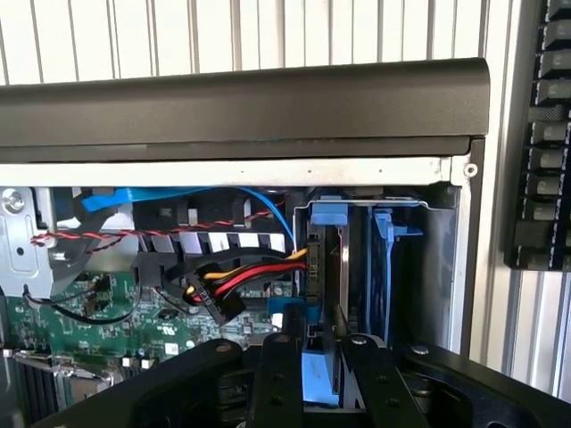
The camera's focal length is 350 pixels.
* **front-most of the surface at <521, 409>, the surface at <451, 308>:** the surface at <521, 409>
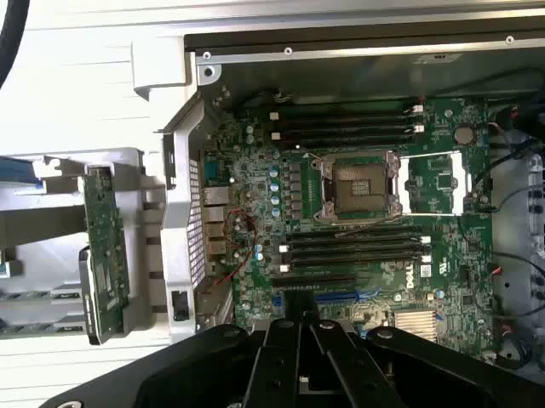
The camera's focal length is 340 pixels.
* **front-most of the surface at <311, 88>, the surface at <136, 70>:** the surface at <136, 70>
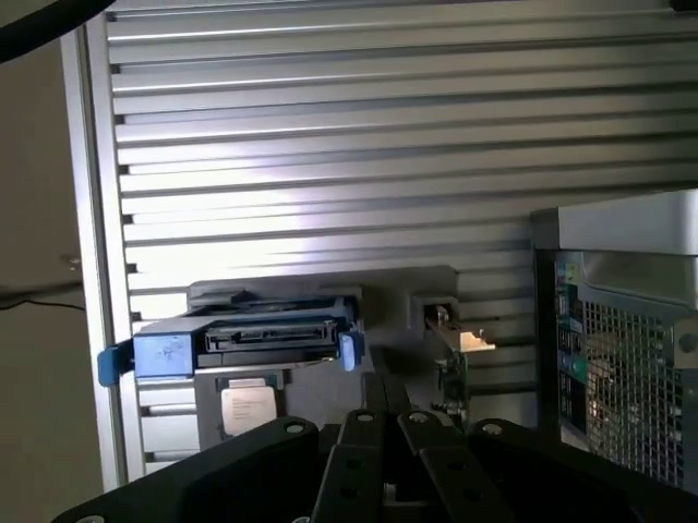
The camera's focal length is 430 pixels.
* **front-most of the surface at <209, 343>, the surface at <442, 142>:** the surface at <209, 343>
